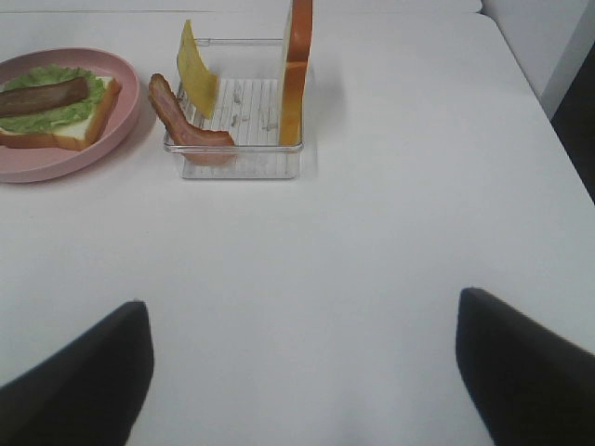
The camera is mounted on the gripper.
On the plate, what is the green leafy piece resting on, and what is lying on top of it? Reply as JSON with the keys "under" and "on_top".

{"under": "bread slice", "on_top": "brown strip"}

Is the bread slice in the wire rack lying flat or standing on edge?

Standing on edge

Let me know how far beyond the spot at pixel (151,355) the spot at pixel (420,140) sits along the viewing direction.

15.6 inches.

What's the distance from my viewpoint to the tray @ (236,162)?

18.1 inches.

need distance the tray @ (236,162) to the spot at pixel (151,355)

13.8 inches.

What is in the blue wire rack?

The wire rack is white, not blue; it holds food pieces.

